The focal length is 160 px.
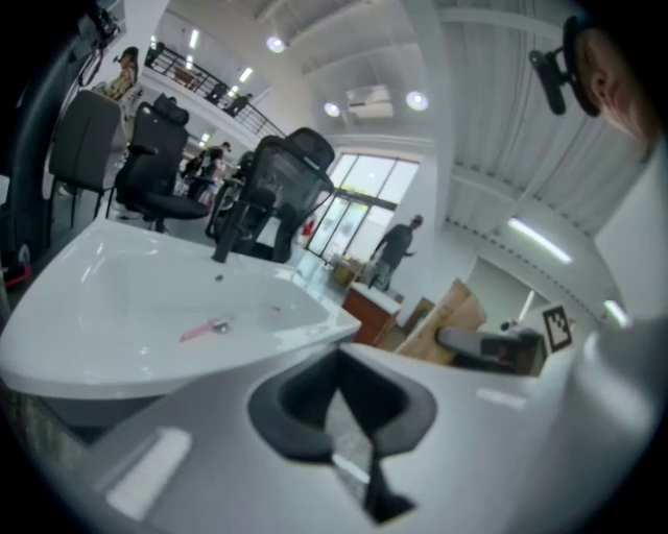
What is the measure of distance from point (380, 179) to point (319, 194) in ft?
15.370

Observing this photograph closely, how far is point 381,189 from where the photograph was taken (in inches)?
178.83

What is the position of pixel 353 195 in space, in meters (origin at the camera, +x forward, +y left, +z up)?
(4.972, -0.607, 2.410)

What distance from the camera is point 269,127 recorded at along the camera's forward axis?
12.830ft

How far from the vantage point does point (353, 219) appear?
15.808 feet

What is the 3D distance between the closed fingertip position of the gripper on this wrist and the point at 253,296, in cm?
38.6

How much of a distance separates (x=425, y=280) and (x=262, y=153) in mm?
3934

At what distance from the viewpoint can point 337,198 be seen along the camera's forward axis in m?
5.239

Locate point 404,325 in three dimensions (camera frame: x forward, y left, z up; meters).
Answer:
(3.541, -1.699, -1.446)

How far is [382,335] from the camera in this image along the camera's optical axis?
1.351m

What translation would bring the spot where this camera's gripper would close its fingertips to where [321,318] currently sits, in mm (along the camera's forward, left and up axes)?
(318, 45, -92)

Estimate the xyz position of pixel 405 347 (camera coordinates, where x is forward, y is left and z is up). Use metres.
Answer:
(0.175, -0.088, -0.101)

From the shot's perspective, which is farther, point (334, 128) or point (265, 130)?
point (334, 128)

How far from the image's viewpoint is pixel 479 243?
2.935 m

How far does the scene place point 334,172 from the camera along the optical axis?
5.659 meters

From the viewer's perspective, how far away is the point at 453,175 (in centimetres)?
172.9

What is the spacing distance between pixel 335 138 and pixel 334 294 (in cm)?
581.5

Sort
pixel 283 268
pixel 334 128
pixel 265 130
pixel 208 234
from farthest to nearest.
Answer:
pixel 334 128 > pixel 265 130 > pixel 208 234 > pixel 283 268

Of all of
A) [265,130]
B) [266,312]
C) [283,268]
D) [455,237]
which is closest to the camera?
[266,312]

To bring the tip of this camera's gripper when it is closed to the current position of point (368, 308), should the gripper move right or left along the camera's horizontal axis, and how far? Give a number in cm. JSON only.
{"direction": "right", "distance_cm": 25.8}

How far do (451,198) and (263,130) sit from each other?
569.9cm

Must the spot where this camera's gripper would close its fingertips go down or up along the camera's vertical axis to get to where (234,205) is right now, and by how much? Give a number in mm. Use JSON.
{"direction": "up", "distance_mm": 214}

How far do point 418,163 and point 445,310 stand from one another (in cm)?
568.9

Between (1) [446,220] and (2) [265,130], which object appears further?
(2) [265,130]

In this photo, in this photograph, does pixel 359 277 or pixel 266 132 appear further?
pixel 266 132

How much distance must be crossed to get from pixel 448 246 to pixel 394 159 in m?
3.414

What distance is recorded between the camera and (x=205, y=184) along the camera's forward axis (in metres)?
0.861
